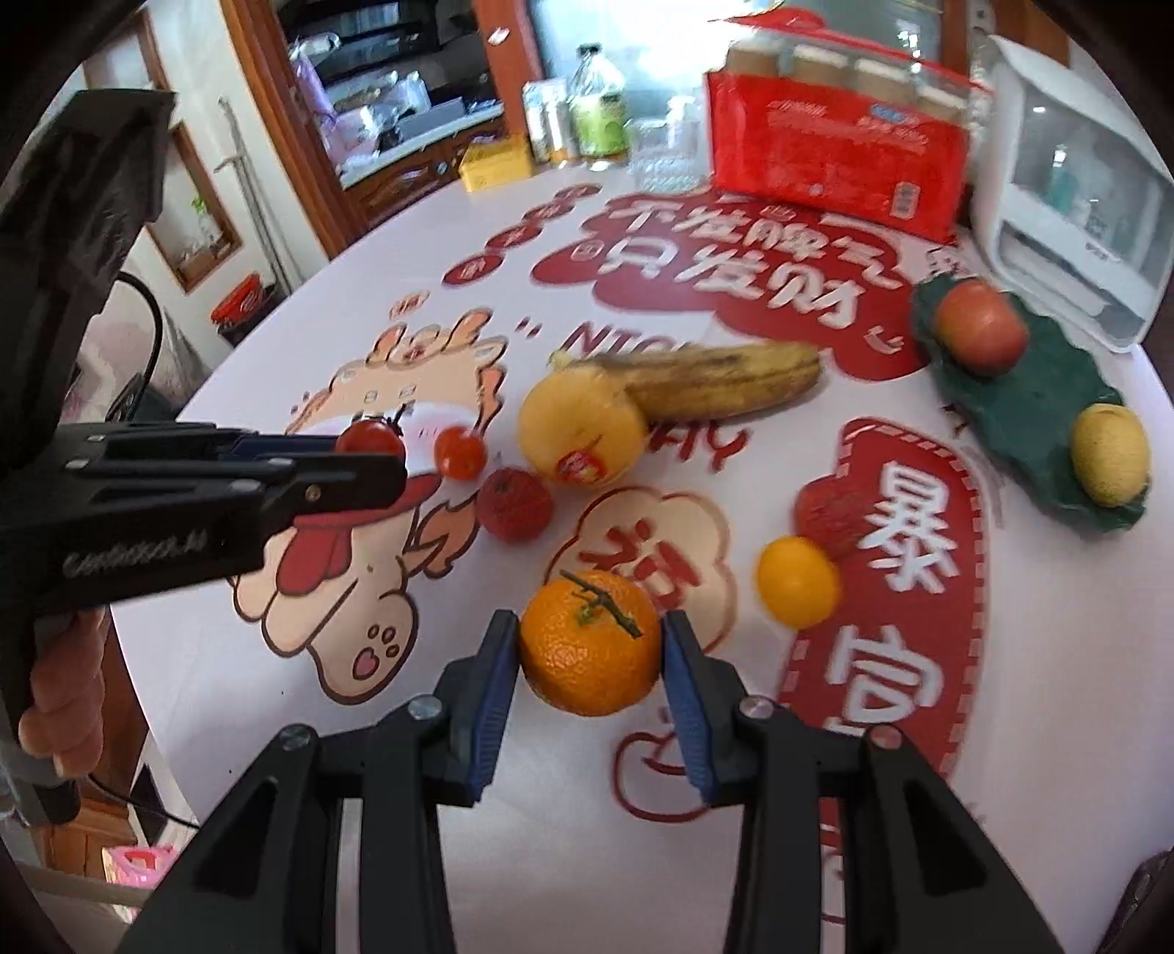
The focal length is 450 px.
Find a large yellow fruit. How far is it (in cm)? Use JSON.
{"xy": [580, 434], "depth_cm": 17.3}
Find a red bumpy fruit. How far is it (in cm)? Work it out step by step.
Position in the image: (515, 505)
Edges: (483, 485), (546, 527)
Size in pixels = sqrt((546 - 483)^2 + (527 - 485)^2) = 76 px
True size: about 3.3 cm
Distance = focal length * true size / size in pixels = 450 * 3.3 / 76 = 19.5 cm
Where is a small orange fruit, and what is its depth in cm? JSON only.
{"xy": [797, 581], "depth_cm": 14.7}
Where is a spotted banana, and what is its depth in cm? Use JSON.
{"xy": [715, 378], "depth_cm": 19.9}
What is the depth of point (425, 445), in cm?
24.7
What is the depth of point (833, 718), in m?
0.14
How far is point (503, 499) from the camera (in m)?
0.18
